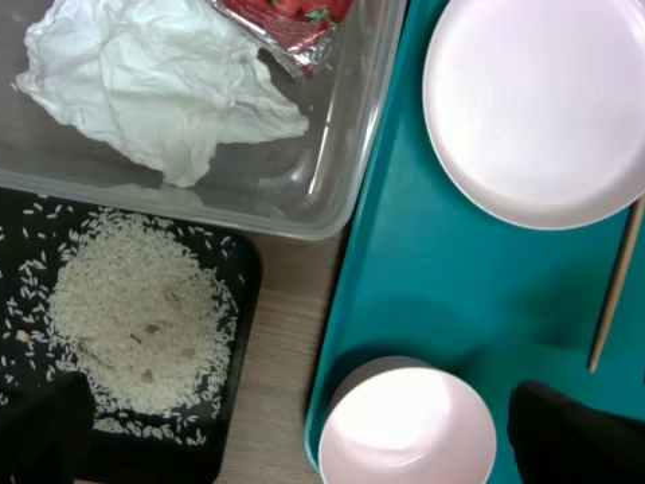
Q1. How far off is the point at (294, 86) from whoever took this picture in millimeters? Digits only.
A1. 287

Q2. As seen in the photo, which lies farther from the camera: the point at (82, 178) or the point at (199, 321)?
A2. point at (199, 321)

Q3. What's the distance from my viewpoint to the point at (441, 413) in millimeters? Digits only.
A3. 330

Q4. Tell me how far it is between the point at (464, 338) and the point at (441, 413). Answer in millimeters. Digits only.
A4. 59

